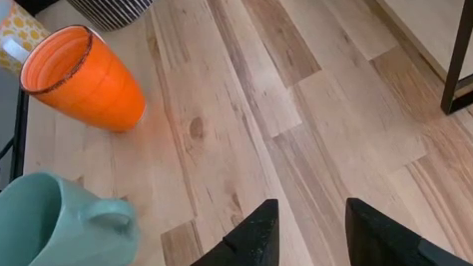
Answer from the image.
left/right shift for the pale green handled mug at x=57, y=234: 177 millimeters to the left.
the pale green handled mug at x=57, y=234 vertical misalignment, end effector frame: 80 millimeters down.
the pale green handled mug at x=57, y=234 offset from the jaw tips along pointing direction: 104 millimeters.
